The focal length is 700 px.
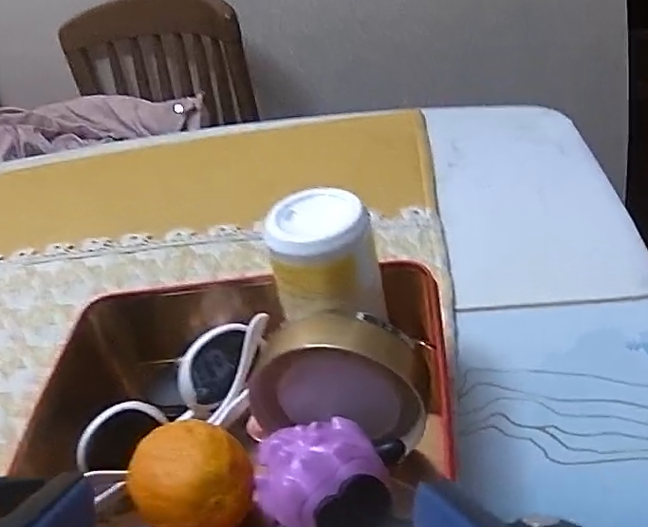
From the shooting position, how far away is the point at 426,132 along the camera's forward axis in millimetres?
597

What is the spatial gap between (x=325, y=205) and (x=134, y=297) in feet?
0.427

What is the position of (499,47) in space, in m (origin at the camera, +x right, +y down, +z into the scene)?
(0.337, -0.410, 1.277)

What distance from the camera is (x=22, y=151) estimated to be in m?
1.134

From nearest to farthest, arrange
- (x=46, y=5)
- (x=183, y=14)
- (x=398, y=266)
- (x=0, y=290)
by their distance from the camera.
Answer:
(x=398, y=266) < (x=0, y=290) < (x=183, y=14) < (x=46, y=5)

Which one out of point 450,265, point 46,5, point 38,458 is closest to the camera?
point 38,458

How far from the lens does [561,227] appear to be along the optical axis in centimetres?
45.9

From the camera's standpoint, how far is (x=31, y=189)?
0.655m

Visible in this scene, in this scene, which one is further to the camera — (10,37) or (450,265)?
(10,37)

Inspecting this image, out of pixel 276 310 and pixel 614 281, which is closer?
pixel 276 310

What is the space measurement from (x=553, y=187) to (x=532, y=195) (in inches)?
0.75

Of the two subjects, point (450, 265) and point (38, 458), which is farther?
point (450, 265)

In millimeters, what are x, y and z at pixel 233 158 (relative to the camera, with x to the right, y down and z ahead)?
(-78, -93, 613)

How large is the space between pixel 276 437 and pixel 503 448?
0.113m

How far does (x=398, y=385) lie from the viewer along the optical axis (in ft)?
0.905

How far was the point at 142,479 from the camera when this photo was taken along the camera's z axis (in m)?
0.271

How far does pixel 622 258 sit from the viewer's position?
1.383 ft

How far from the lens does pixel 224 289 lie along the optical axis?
362 millimetres

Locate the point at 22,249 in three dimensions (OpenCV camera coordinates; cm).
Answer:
(-25.2, -1.5, 55.8)

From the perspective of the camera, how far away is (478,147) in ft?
1.845

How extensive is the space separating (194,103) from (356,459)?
871mm

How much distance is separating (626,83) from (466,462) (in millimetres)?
1201

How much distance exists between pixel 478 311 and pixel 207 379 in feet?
0.537
